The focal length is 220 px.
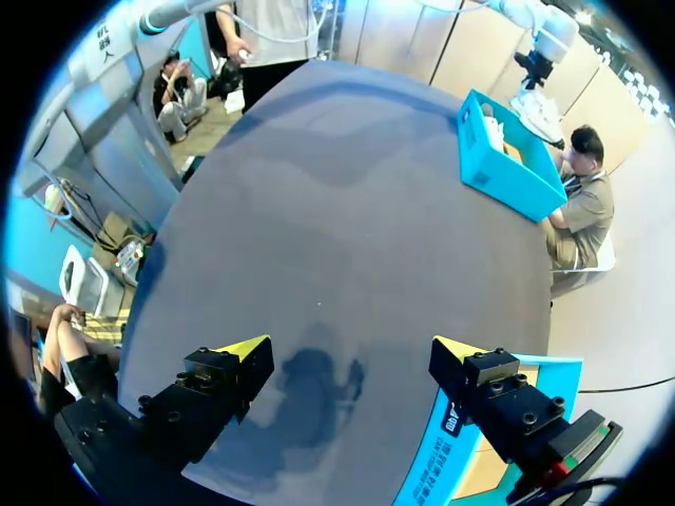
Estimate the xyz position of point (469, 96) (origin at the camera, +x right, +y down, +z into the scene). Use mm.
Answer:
(379, -527, 499)

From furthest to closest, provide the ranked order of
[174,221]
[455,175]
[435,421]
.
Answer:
[455,175] > [174,221] > [435,421]

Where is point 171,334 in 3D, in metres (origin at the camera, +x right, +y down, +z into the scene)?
(-0.338, 0.141, 0.294)

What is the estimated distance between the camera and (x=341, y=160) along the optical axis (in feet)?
1.530

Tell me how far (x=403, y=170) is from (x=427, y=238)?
17.8 cm

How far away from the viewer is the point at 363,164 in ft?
1.541

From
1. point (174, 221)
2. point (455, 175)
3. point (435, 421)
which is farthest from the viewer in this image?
point (455, 175)

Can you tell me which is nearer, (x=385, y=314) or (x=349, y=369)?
(x=349, y=369)

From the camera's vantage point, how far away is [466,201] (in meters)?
0.475

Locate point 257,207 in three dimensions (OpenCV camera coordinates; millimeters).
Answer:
(-187, -103, 403)

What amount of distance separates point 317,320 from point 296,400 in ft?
0.458

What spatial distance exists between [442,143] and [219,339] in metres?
0.714

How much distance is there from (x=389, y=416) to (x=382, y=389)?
55 mm

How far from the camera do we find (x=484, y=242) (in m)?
0.442

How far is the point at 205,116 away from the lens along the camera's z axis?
150.1 centimetres

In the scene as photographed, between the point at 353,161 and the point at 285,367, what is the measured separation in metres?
0.437

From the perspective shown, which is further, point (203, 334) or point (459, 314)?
point (459, 314)

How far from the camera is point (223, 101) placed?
1581 mm

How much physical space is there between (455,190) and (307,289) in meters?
0.408

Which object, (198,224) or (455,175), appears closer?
(198,224)

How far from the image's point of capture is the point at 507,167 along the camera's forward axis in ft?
1.279

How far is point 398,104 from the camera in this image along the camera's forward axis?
0.592 m

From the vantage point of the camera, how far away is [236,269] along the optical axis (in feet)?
1.170
